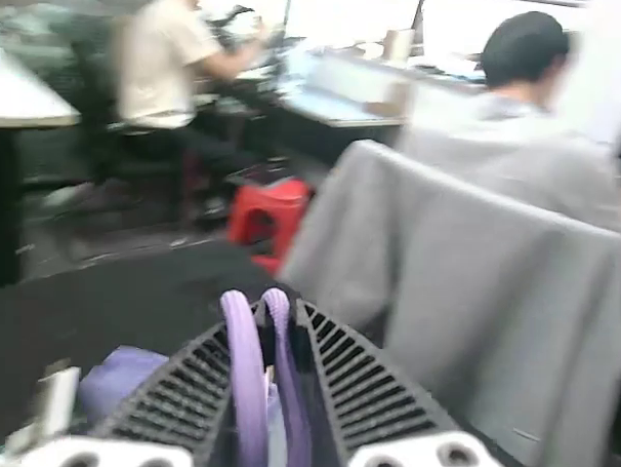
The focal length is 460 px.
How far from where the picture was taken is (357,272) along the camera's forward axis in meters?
0.759

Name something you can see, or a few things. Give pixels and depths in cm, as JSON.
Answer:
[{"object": "strap", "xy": [250, 378], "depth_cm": 10.5}]

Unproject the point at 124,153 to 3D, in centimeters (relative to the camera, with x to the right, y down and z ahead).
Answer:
(-80.0, -34.4, 199.9)

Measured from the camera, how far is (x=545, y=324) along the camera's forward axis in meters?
0.617

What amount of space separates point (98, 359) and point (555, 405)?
1.908ft

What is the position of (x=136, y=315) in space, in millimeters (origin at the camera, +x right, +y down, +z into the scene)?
(-242, 114, 650)

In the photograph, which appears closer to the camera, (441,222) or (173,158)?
(441,222)

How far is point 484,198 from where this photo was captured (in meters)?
0.633

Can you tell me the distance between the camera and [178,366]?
0.104 metres

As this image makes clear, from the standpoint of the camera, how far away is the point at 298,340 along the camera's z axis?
0.125 metres

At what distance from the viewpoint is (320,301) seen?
2.659 feet

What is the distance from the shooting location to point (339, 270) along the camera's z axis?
782 mm

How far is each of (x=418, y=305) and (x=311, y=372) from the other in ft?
2.048

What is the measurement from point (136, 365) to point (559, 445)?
1.817 feet

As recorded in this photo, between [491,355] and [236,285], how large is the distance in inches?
15.88

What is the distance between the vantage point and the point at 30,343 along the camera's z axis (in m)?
0.574

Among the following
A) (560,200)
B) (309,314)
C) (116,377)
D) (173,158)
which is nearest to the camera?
(309,314)

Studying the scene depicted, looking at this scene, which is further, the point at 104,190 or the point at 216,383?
the point at 104,190
